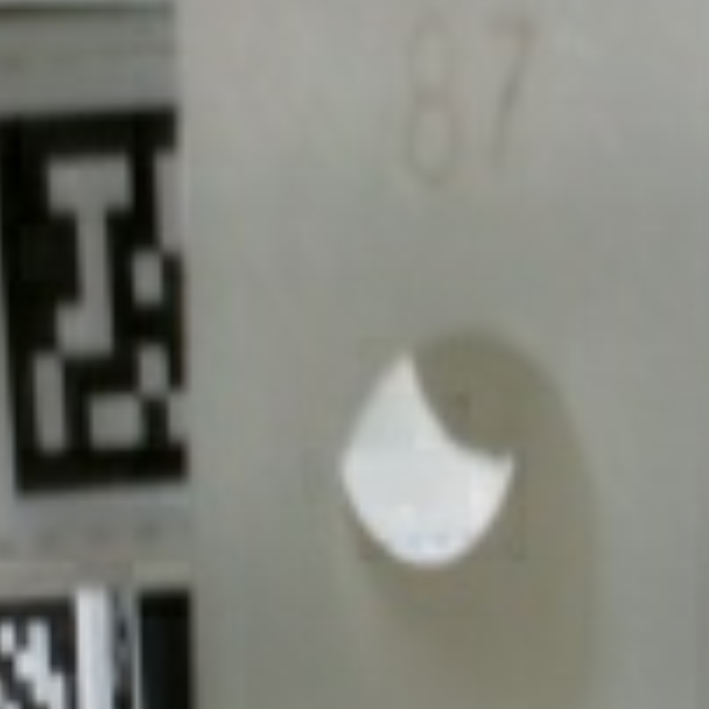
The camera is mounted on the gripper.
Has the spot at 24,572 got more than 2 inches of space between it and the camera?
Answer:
Yes.
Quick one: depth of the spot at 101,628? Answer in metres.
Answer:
The depth is 0.183 metres.
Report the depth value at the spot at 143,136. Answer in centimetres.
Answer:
Estimated at 10.6 centimetres.
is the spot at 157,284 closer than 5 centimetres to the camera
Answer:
No.
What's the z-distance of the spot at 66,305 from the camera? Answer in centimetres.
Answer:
About 10.7 centimetres from the camera.
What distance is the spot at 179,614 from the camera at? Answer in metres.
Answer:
I'd say 0.210 metres.
